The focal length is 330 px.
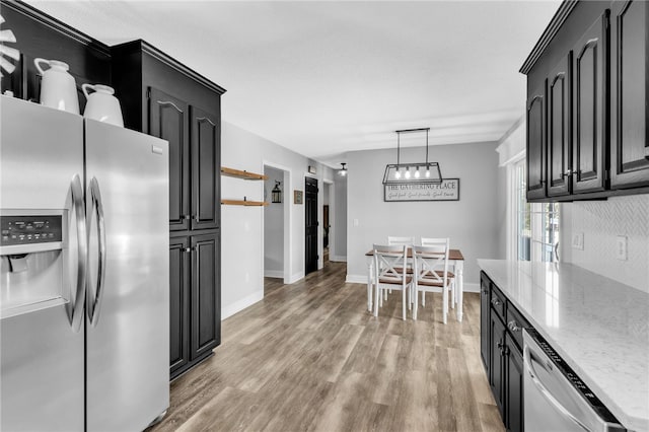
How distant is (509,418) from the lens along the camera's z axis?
5.82 ft

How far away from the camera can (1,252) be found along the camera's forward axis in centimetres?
129

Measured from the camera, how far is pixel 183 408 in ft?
7.24

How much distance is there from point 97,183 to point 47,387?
0.94 m

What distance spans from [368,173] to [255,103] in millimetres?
3055

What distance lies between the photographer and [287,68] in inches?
102

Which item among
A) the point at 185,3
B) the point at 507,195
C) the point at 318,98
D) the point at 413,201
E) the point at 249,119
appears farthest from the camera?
the point at 413,201

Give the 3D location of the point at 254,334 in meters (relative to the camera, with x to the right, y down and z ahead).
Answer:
(-0.76, 1.28, 3.55)

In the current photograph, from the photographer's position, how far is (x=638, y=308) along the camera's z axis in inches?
54.8

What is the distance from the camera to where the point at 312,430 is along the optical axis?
1.99 m

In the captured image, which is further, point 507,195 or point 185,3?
point 507,195

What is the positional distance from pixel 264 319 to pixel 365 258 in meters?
2.60

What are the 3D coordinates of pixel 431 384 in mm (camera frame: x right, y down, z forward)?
(816, 1288, 2508)

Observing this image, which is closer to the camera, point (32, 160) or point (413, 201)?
point (32, 160)

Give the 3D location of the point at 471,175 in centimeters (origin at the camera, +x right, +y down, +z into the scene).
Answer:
(244, -67, 547)

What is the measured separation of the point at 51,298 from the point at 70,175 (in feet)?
1.85

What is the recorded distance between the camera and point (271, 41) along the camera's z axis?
7.20 ft

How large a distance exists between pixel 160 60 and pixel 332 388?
268cm

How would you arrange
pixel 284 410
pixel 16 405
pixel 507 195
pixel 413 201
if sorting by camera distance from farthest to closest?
pixel 413 201 → pixel 507 195 → pixel 284 410 → pixel 16 405

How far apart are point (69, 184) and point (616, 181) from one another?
2332mm

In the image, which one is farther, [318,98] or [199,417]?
[318,98]

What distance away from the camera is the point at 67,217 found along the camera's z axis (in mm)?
1517

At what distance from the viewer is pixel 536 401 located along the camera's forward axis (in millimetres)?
1178
